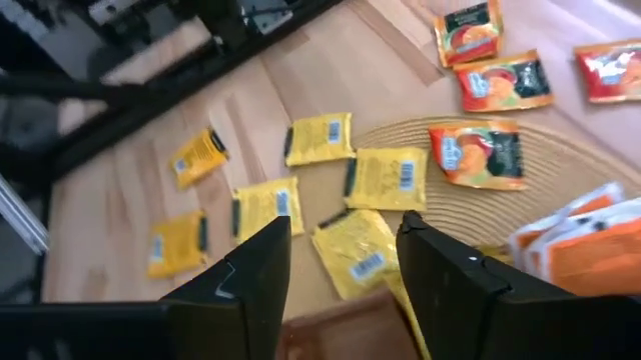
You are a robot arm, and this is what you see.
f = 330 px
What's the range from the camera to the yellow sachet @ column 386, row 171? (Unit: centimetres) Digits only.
30.7
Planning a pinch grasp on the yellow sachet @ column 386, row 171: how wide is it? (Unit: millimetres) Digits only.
72
